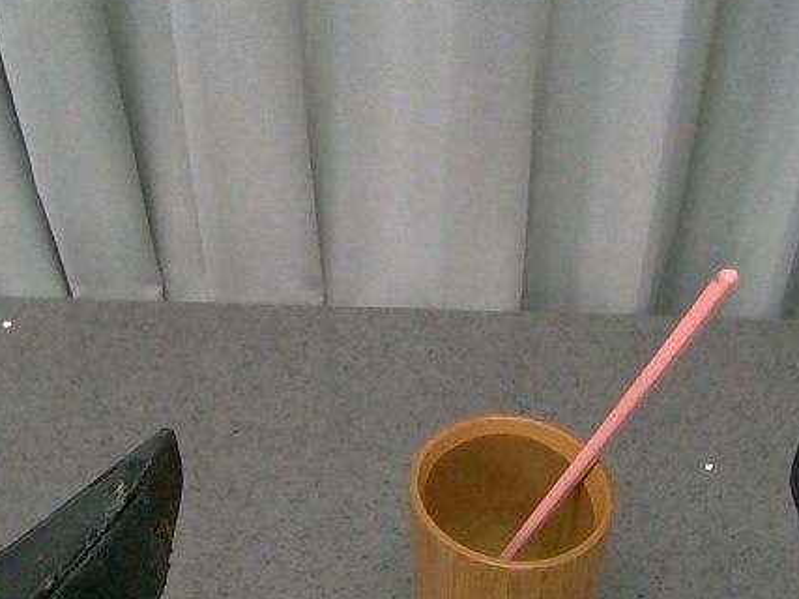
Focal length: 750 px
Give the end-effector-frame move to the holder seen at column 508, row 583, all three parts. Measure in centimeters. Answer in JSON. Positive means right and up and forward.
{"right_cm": 2.8, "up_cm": -16.3, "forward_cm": 10.5}
